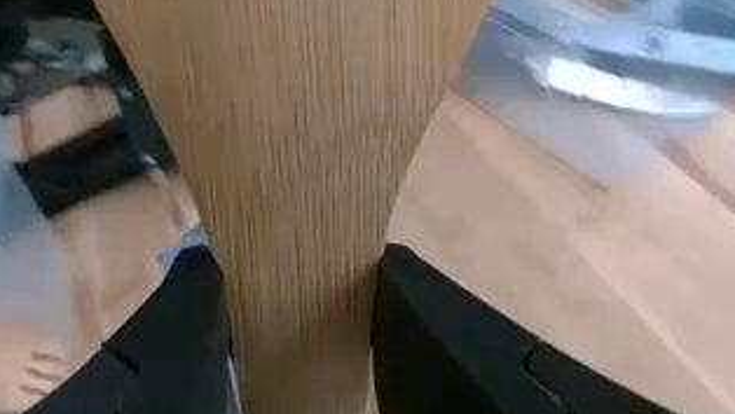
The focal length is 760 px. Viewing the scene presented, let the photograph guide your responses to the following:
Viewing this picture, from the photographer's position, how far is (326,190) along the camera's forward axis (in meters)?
0.098

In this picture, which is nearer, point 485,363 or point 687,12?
point 485,363

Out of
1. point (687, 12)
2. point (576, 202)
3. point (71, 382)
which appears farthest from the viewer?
point (576, 202)

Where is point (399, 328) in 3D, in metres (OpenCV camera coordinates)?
(0.003, 0.014, 0.089)

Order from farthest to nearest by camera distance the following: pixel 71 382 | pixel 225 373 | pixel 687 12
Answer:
pixel 687 12 > pixel 225 373 > pixel 71 382

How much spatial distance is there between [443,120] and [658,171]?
15.5cm

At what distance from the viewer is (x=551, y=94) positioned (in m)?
0.581

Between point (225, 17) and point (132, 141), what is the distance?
0.581m

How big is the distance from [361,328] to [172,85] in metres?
0.042

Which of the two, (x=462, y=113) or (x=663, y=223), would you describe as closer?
(x=663, y=223)

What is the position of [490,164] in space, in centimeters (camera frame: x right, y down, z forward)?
(8.5, -3.1, 56.8)

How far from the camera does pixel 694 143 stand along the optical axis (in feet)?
1.772

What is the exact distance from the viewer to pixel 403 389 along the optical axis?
3.53 inches

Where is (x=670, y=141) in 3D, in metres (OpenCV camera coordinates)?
(0.197, -0.045, 0.545)

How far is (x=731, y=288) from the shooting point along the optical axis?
469 millimetres

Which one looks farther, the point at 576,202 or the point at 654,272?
the point at 576,202

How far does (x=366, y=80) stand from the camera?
94 millimetres

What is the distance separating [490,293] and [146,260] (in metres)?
0.258

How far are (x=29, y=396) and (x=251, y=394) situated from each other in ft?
1.492

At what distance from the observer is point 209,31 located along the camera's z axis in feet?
0.295

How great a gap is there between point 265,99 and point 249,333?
3.2cm

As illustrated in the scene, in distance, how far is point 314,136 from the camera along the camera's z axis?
0.095m

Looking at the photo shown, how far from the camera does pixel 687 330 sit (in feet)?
1.505
